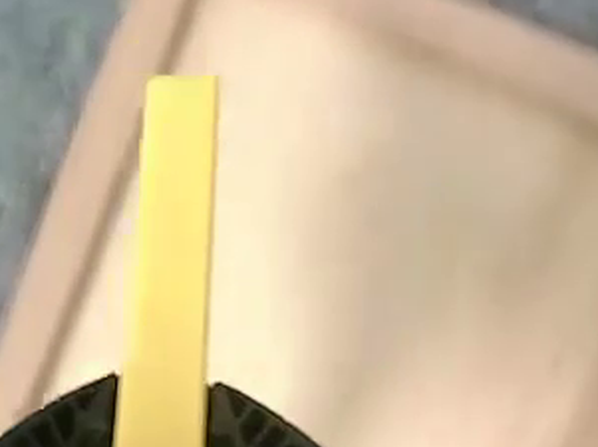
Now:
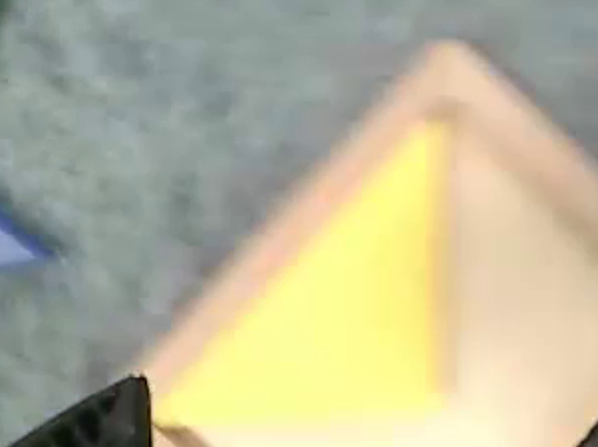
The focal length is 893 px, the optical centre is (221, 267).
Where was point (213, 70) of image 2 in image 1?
[24, 20]
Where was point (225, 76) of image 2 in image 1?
[40, 23]
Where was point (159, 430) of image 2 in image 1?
out of view
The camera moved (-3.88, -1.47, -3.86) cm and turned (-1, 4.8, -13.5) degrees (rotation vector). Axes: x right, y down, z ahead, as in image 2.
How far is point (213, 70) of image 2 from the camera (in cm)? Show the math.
Same point in image 1: (24, 20)
Lens distortion: small
Corrected for the turn = (24, 20) rotated by (1, -4.8, 13.5) degrees = (11, -51)
Shift in x = 11 - 213 = -202 px
Pixels from centre = 11 - 221 = -210 px
Depth = (focal length × move right - pixels from centre × move ahead) / shift = (893 × (-3.88) - (-210) × (-3.86)) / (-202) = (-3464.84 - 810.6) / (-202) = -4275.44 / (-202) = 21.2 cm
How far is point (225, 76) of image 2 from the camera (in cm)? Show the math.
Same point in image 1: (40, 23)
Lens distortion: small
Corrected for the turn = (40, 23) rotated by (1, -4.8, 13.5) degrees = (26, -44)
Shift in x = 26 - 225 = -199 px
Pixels from centre = 26 - 221 = -195 px
Depth = (focal length × move right - pixels from centre × move ahead) / shift = (893 × (-3.88) - (-195) × (-3.86)) / (-199) = (-3464.84 - 752.7) / (-199) = -4217.54 / (-199) = 21.2 cm
